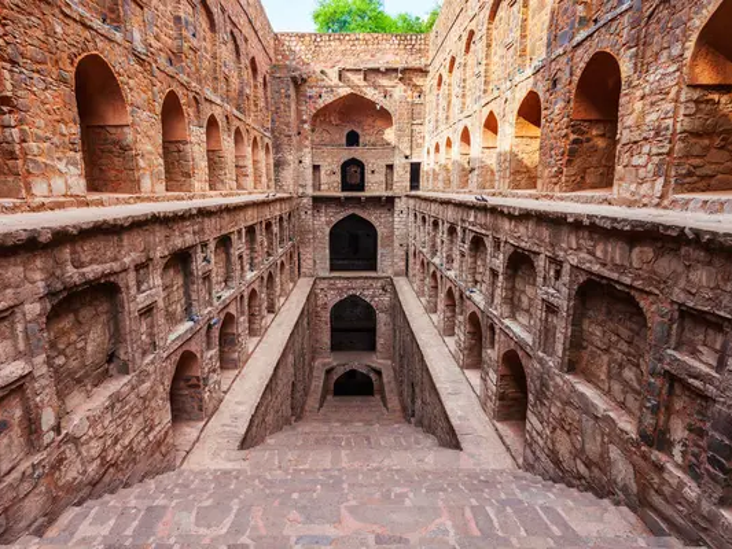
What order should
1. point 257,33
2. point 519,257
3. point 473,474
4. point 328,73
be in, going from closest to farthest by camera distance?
point 473,474 < point 519,257 < point 257,33 < point 328,73

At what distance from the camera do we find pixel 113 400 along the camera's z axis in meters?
4.60

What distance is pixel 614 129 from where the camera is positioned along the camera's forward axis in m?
6.41

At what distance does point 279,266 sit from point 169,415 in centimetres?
832

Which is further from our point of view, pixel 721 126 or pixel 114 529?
pixel 721 126

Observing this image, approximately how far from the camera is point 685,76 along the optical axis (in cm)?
421

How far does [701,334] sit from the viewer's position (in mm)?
3237

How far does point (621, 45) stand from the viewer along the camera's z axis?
16.5 feet

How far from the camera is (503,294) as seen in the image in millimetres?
6923

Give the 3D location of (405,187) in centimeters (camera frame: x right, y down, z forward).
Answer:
(156, -345, 1822)

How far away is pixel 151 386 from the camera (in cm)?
549

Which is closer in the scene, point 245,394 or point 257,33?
point 245,394

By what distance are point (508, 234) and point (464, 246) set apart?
2.50 meters

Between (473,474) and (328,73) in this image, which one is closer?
(473,474)

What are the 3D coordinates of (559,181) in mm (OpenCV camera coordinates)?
(2749, -1319, 6639)

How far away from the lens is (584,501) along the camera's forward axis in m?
4.08

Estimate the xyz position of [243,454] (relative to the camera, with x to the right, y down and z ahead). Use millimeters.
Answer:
(-1694, 2499, 6304)

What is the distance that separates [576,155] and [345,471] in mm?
5115

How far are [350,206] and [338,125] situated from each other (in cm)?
378

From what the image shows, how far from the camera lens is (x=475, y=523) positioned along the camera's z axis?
342 cm

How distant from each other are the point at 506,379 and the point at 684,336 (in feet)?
12.4

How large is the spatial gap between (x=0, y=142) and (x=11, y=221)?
1.14 m

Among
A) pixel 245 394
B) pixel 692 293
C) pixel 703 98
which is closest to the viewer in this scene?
pixel 692 293
